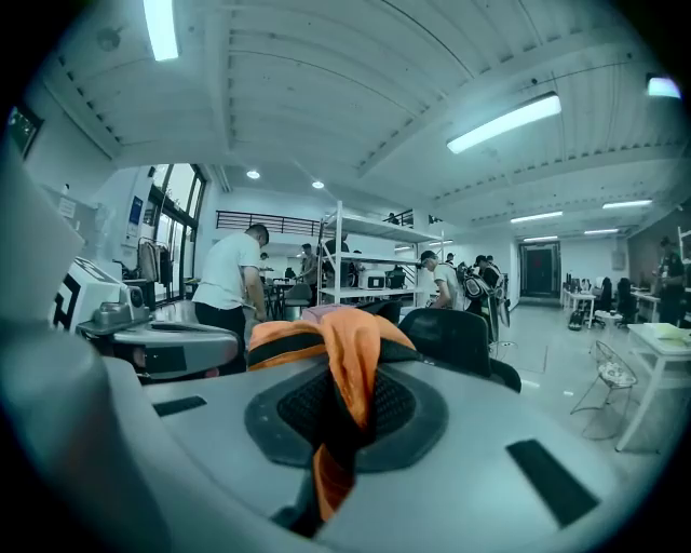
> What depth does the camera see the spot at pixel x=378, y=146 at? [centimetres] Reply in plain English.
From the viewpoint of this photo, the spot at pixel x=378, y=146 is 181.5 centimetres away.
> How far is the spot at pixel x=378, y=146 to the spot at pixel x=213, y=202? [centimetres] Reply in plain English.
In the real scene, the spot at pixel x=378, y=146 and the spot at pixel x=213, y=202 are separated by 733.9 centimetres, point to point.
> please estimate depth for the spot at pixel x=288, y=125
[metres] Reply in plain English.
The spot at pixel x=288, y=125 has a depth from the camera of 1.446 metres.
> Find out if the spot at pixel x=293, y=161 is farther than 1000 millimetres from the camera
yes
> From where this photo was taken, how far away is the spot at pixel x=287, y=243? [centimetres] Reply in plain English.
The z-distance from the camera to the spot at pixel x=287, y=243 is 711.3 centimetres.
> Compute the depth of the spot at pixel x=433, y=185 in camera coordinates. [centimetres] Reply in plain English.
Along the camera's viewing axis, the spot at pixel x=433, y=185 is 262.1 centimetres out.
